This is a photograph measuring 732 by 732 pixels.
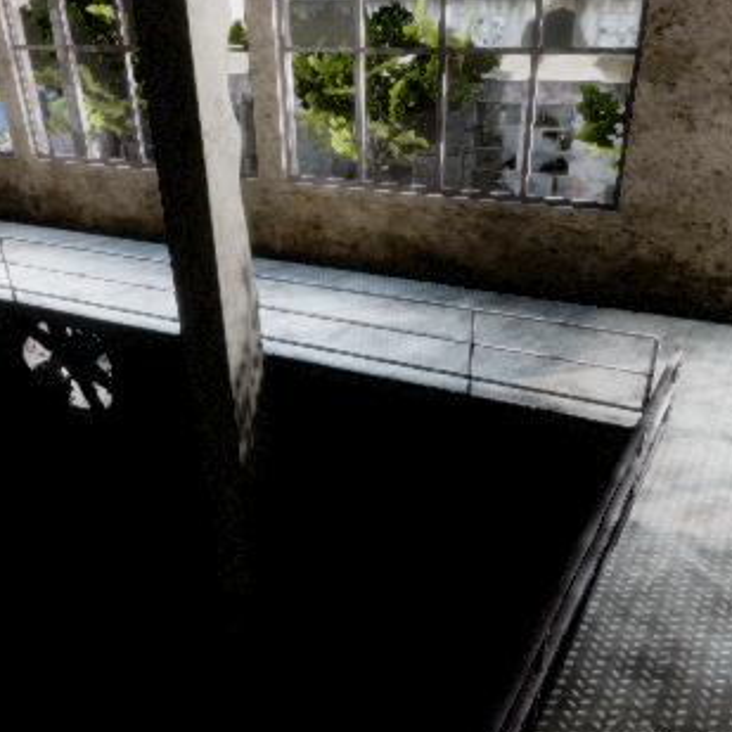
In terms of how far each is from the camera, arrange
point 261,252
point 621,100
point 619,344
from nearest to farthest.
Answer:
point 619,344, point 261,252, point 621,100

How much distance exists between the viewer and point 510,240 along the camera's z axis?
8027 millimetres

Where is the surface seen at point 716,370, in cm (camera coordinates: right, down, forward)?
(289, 7, 630)

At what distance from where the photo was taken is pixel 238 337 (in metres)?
6.35

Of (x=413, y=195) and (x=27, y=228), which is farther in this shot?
(x=27, y=228)

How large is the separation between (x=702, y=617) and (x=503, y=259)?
5120 millimetres

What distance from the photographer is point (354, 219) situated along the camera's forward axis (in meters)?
8.82

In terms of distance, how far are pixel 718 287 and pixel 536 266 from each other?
174 cm

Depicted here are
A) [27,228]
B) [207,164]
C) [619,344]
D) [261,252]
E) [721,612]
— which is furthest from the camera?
[27,228]

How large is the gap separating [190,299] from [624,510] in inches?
148

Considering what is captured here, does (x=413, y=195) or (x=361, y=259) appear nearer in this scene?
(x=413, y=195)

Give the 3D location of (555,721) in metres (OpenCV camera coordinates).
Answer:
(0.79, 1.49, 2.98)

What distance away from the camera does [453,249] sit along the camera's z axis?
837cm

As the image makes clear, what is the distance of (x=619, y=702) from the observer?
3065mm

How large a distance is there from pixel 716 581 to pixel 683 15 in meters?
4.94

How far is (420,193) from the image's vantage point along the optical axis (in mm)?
8413

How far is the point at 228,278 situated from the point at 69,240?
5.43m

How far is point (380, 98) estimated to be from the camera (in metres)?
25.1

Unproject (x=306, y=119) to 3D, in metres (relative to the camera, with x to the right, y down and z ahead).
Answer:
(-2.00, -8.08, 27.24)

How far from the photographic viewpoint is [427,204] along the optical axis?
8.34 metres

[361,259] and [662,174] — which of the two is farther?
[361,259]

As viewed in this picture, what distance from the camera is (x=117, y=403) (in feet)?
38.8

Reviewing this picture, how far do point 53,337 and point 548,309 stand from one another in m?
7.96
